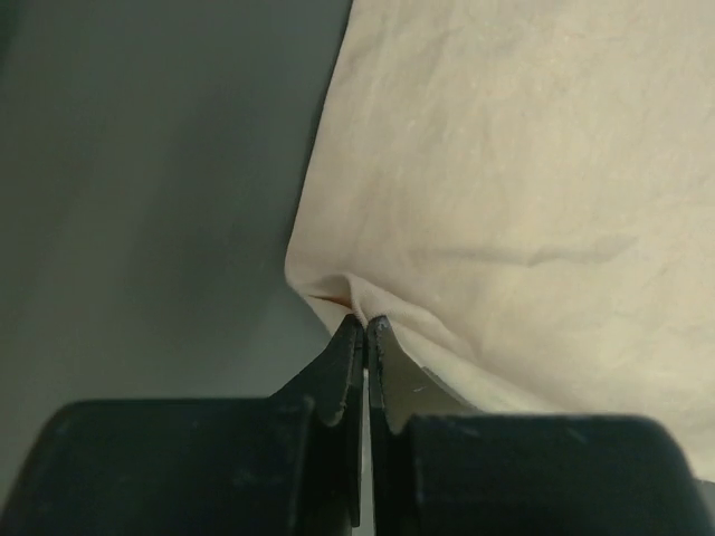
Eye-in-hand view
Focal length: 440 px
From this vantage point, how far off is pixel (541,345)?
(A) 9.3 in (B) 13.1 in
A
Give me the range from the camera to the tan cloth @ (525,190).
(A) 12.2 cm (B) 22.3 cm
B
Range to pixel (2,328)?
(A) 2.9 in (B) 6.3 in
B
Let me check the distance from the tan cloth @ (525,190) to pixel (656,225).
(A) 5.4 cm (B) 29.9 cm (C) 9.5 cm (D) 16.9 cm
C
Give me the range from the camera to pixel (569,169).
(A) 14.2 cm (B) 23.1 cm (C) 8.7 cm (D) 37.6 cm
B
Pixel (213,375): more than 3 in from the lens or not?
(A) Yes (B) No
A
